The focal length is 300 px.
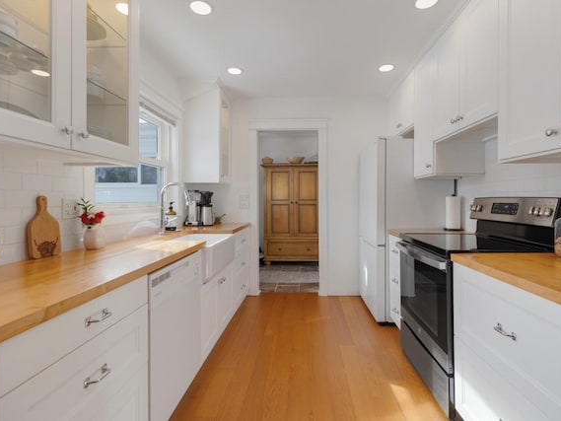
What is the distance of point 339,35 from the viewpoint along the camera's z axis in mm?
2226

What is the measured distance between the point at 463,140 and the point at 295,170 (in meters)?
3.15

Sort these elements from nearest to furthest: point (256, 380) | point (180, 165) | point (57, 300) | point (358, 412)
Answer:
1. point (57, 300)
2. point (358, 412)
3. point (256, 380)
4. point (180, 165)

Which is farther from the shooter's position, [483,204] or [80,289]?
[483,204]

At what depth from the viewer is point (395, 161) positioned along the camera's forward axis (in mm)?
2648

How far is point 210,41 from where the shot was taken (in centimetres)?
234

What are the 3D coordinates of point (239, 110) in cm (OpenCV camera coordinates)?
(-50, -120, 361)

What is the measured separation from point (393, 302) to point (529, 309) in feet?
5.43

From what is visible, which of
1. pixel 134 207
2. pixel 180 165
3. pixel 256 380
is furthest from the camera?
pixel 180 165

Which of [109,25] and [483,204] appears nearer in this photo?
[109,25]

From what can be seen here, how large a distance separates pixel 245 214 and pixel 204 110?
1250mm

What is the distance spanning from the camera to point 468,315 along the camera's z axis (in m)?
1.33

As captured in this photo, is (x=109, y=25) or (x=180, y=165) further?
(x=180, y=165)

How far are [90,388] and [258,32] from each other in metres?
2.29

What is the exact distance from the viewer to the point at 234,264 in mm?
2872

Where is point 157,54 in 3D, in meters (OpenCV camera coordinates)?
(-1.05, -1.33, 2.56)

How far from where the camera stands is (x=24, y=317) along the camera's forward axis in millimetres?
679

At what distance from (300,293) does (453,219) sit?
1.95 meters

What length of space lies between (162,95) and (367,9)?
183cm

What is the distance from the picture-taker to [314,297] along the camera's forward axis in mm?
3507

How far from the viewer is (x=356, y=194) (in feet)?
11.5

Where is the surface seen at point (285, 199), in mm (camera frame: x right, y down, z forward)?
(89, -188, 5160)

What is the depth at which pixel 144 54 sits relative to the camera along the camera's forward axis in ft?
7.94
